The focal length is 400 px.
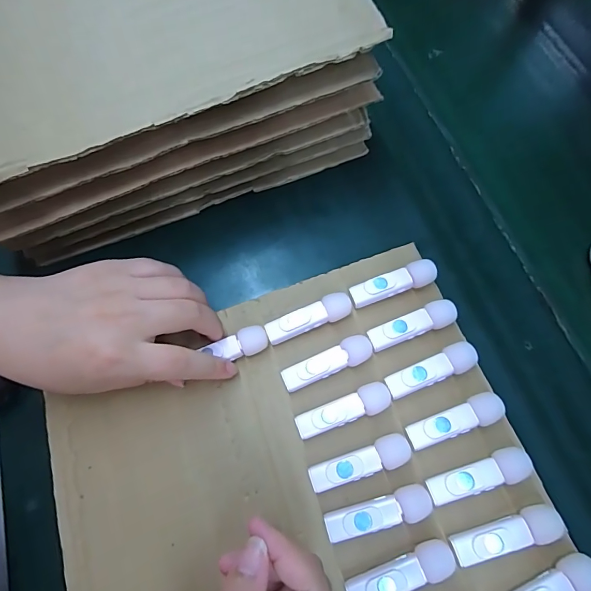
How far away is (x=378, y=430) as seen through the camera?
26.7 cm

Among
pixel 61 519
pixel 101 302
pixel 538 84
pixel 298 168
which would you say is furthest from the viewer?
pixel 538 84

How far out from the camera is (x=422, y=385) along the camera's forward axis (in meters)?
0.267

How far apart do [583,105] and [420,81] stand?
0.162 metres

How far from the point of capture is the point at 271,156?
12.03 inches

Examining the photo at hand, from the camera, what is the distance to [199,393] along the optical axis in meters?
0.287

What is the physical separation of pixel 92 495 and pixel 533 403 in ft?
0.985

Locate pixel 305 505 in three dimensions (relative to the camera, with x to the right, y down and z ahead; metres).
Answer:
(0.006, 0.133, 0.252)

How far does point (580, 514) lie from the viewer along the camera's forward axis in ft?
0.783

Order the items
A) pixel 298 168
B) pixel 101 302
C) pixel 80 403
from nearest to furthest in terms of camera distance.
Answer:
pixel 101 302 → pixel 80 403 → pixel 298 168

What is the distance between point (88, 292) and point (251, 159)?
14.9cm

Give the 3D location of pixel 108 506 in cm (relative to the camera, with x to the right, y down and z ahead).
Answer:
(-12.3, 13.9, 26.2)

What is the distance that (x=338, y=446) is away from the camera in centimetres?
26.5

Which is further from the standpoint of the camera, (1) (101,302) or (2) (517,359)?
(2) (517,359)

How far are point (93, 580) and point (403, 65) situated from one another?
0.489 metres

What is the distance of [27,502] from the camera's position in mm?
267

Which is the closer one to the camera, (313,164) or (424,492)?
(424,492)

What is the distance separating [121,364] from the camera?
0.225m

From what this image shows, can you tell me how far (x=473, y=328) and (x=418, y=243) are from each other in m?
0.077

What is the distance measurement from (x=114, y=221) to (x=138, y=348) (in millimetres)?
128

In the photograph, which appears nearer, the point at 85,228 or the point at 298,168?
the point at 85,228

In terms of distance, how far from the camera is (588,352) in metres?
0.296

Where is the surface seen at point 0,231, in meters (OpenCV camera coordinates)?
(-0.206, -0.045, 0.279)
